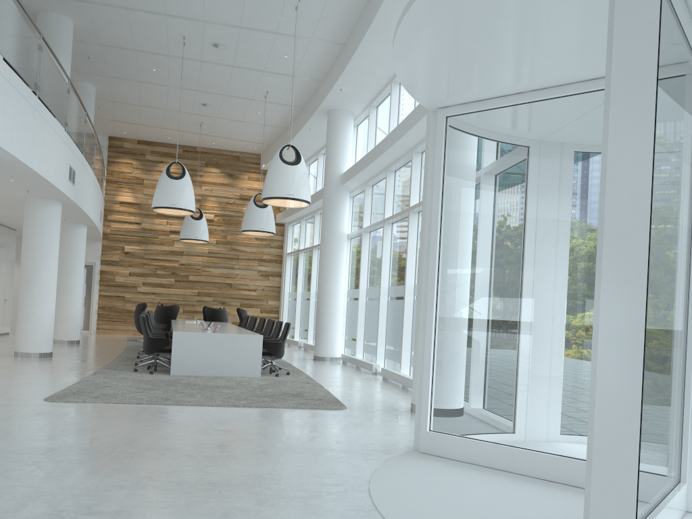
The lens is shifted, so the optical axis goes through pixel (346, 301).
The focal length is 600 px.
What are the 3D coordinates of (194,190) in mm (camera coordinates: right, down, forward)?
(-5282, -3851, 20957)

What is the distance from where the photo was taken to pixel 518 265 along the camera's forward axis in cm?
495

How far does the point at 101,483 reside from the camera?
3.99m

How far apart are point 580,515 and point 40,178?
9.28 metres

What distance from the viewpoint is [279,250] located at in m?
21.7

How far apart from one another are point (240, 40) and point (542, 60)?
953 centimetres

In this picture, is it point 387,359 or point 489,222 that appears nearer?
point 489,222

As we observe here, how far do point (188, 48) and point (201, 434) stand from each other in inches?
397

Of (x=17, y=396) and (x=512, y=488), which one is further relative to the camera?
(x=17, y=396)

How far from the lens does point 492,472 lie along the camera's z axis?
4.83m

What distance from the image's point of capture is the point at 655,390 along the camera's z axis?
2.37m

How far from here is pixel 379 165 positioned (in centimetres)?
1244

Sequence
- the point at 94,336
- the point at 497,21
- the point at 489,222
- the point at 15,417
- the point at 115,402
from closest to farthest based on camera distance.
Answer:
the point at 497,21, the point at 489,222, the point at 15,417, the point at 115,402, the point at 94,336

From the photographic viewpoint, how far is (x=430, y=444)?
5.33 meters

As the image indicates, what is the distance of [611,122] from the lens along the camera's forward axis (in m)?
2.49

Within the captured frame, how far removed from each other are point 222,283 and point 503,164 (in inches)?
675

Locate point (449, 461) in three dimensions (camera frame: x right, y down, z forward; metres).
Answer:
(0.89, 1.37, 5.13)

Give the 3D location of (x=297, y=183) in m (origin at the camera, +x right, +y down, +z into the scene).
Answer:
(-0.83, -2.02, 10.31)

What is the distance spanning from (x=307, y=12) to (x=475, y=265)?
7933 mm

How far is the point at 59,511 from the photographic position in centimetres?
343

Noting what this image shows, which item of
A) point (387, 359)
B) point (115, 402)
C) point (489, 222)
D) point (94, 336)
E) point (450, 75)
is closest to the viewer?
point (450, 75)

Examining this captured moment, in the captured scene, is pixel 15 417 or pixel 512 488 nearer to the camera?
pixel 512 488

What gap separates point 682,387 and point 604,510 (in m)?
0.59
